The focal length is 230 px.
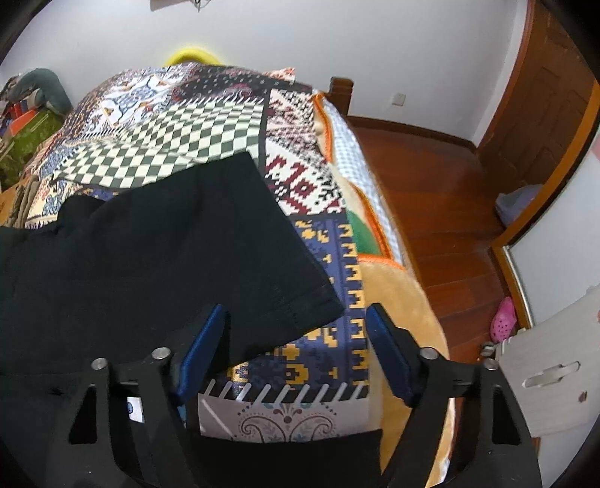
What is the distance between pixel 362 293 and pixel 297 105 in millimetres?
301

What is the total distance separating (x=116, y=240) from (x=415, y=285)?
0.243 metres

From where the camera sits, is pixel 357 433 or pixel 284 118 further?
pixel 284 118

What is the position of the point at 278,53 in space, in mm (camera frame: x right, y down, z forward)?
(-88, -1065, 933)

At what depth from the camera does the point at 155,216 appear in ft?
0.510

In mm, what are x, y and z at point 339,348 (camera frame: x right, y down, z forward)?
(26, 57, 122)

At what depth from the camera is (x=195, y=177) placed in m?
0.187

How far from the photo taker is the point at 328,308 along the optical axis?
133 millimetres

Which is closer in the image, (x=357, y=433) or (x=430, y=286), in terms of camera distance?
(x=357, y=433)

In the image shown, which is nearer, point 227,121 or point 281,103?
point 227,121

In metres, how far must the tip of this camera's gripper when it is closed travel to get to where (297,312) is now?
0.002

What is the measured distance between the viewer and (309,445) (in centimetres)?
9.0

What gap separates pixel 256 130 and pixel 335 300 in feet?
0.687

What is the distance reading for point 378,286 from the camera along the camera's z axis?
0.148 m

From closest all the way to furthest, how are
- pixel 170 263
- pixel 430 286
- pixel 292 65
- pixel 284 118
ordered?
pixel 170 263 → pixel 284 118 → pixel 430 286 → pixel 292 65

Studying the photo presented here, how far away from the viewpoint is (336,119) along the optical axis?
19.29 inches

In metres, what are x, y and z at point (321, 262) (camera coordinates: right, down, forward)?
(0.019, 0.009, 0.154)

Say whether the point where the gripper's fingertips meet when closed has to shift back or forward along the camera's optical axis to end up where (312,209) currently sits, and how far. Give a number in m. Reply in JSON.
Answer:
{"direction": "forward", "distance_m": 0.055}

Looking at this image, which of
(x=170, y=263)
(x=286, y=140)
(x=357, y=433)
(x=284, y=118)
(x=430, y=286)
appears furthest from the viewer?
(x=430, y=286)

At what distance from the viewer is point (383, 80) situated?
1108 mm

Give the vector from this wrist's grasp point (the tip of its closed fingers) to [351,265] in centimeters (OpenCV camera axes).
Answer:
(3.8, -2.5, 2.3)

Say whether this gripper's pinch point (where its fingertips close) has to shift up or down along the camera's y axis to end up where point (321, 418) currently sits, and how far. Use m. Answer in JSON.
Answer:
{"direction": "down", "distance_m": 0.056}

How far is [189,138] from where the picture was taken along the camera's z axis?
0.235 meters

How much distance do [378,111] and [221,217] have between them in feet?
5.235

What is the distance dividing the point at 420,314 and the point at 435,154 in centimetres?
164.1

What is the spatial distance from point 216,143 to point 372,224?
7.75 inches

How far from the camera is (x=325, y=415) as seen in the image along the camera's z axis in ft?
0.338
